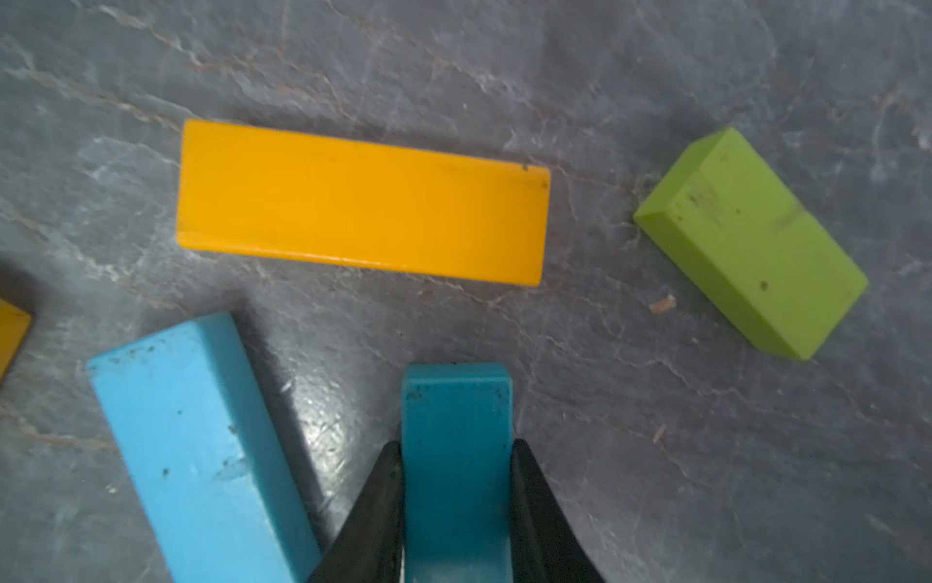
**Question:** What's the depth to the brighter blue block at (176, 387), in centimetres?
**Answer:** It's about 8.0 centimetres away.

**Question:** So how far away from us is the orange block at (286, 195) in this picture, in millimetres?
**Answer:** Approximately 80 millimetres.

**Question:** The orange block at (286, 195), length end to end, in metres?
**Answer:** It measures roughly 0.089 metres.

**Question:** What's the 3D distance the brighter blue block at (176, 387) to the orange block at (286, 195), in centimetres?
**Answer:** My estimate is 5.2 centimetres.

